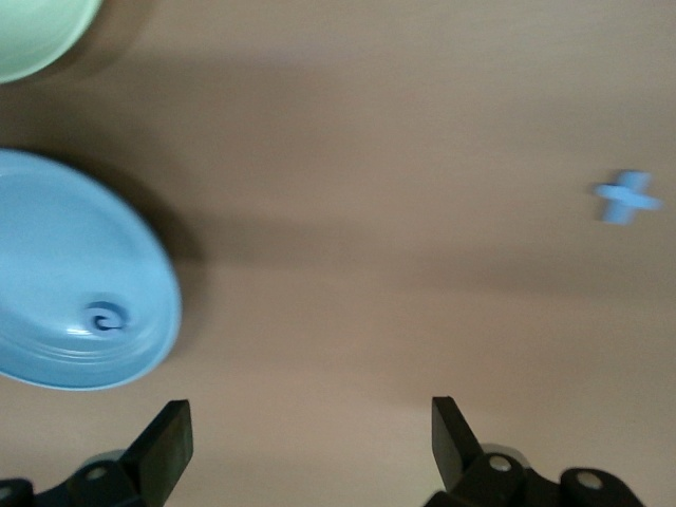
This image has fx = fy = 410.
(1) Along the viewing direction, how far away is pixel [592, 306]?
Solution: Pixel [592, 306] sits about 31.1 centimetres away.
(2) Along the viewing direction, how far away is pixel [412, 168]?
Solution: Pixel [412, 168] sits about 26.3 centimetres away.
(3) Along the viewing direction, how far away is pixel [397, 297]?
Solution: Pixel [397, 297] sits about 31.0 centimetres away.
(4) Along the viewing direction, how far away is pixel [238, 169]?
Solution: Pixel [238, 169] sits about 26.7 centimetres away.
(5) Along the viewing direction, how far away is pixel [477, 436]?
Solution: Pixel [477, 436] sits about 37.5 centimetres away.
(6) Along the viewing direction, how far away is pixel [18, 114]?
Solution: Pixel [18, 114] sits about 25.2 centimetres away.
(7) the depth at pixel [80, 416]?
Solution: That's 37.8 centimetres.
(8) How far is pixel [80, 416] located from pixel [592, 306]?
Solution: The distance is about 45.4 centimetres.
